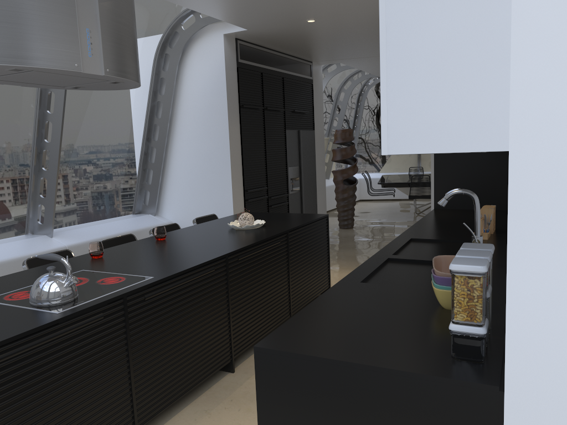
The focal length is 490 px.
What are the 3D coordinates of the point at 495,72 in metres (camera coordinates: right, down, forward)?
(0.56, -0.37, 1.29)

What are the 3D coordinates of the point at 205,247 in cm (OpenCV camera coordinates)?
(-57, 25, 356)

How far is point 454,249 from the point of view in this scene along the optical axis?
3.24m

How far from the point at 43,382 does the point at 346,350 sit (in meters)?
1.32

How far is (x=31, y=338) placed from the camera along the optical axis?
203cm

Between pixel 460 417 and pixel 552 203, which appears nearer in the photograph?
pixel 552 203

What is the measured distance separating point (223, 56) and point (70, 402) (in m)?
4.52

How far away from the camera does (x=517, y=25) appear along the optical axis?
125cm

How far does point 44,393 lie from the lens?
209cm

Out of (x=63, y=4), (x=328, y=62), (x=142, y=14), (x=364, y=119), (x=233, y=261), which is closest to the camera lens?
(x=63, y=4)

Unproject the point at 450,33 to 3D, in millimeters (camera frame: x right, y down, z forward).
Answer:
(451, -483, 1323)

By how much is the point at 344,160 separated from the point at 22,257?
6005 millimetres

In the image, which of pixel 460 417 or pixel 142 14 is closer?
pixel 460 417

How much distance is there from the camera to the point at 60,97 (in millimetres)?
4827

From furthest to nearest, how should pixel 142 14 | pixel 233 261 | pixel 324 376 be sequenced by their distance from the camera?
pixel 142 14 → pixel 233 261 → pixel 324 376

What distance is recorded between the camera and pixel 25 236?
5180mm

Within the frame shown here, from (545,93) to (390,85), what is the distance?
0.40 meters

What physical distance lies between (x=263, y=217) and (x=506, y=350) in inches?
145

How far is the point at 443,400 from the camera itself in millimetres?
1472

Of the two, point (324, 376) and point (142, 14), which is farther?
point (142, 14)

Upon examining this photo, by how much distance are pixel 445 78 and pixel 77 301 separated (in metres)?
1.94

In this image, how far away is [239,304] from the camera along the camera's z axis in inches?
138

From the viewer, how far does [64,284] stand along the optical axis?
2387mm
